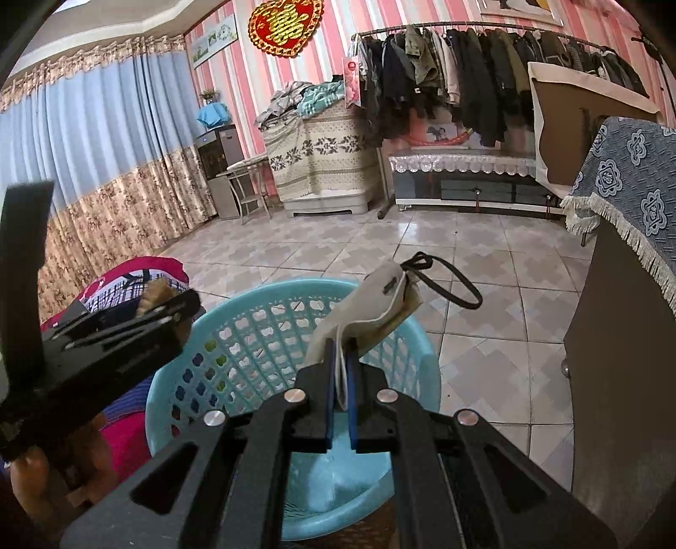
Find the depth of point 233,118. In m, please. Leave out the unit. 2.27
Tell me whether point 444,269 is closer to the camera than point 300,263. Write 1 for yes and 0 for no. 1
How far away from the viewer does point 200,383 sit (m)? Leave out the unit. 0.24
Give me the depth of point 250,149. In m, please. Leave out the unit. 2.44
